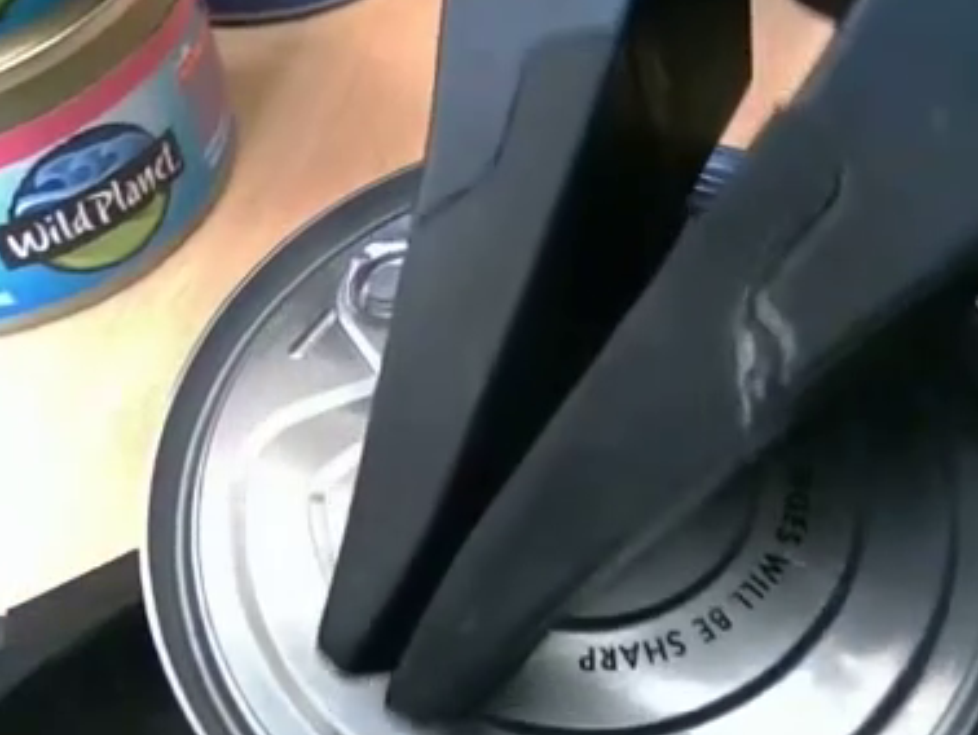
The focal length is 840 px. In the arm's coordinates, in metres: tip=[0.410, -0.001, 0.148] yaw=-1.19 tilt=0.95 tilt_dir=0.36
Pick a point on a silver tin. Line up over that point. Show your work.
Silver tin: at (624, 599)
Going straight down, the gripper lands at: (578, 544)
Gap right in the image ~ 0.000 m
Gap up in the image ~ -0.018 m
Image right, in the arm's axes = (cos(yaw), sin(yaw)) = (cos(-1.19), sin(-1.19)) = (0.372, -0.928)
Image up, in the arm's axes = (-sin(yaw), cos(yaw)) = (0.928, 0.372)
Move = gap right * image right + gap up * image up = 0.000 * (0.372, -0.928) + (-0.018) * (0.928, 0.372) = (-0.017, -0.007) m
Target = tip + move = (0.410, -0.001) + (-0.017, -0.007) = (0.393, -0.008) m
Distance to move = sqrt((-0.017)**2 + (-0.007)**2) = 0.018 m
Lined up to begin with (within 0.02 m)? 0.018 < 0.02, so yes
